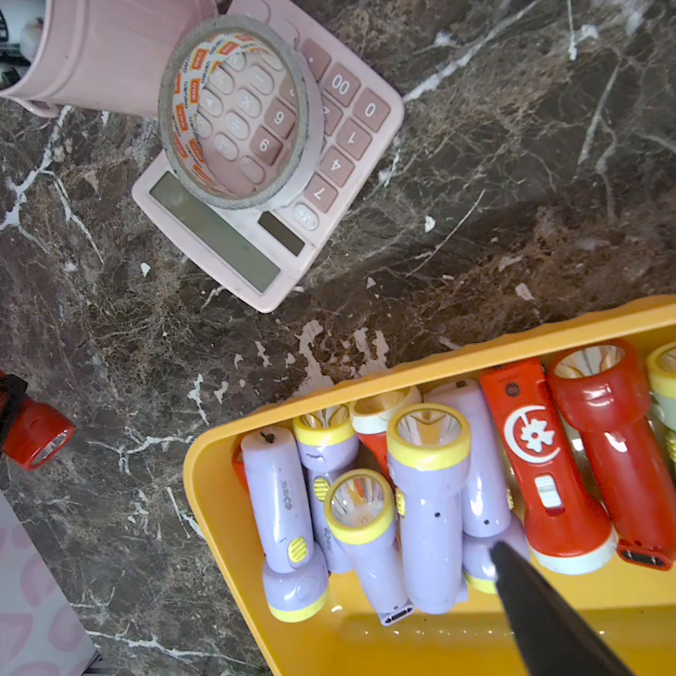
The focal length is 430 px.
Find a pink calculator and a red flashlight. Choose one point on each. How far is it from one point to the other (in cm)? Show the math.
Pink calculator: at (280, 121), depth ≈ 26.4 cm
Red flashlight: at (597, 378), depth ≈ 21.2 cm
Difference across the image ≈ 21.7 cm
Depth difference = 26.4 - 21.2 = 5.2 cm
Distance = √(difference across the image² + depth difference²) = √(21.7² + 5.2²) = 22.3 cm
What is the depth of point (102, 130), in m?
0.350
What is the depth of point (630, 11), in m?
0.226
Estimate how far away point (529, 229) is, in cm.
25.3
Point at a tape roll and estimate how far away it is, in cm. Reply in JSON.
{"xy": [228, 35], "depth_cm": 23.8}
